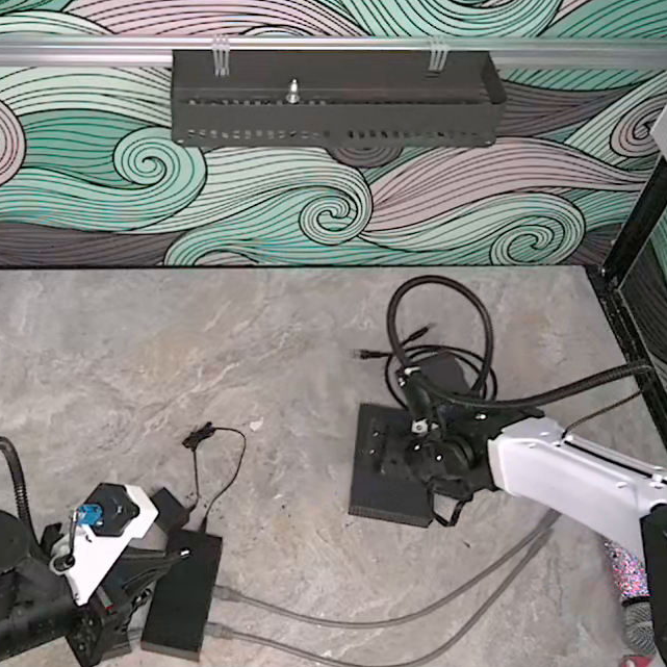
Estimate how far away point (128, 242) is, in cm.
123.8
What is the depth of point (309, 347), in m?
1.14
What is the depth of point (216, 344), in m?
1.15
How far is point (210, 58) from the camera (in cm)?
97.5
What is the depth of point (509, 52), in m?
0.97
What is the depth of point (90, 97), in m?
1.06
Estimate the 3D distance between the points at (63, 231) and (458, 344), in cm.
65.7
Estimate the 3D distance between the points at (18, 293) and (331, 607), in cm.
68.4
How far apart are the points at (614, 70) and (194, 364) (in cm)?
71.0
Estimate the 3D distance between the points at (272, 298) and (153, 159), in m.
0.29
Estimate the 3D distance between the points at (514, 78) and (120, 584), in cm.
85.2
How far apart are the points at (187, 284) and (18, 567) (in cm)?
77.1
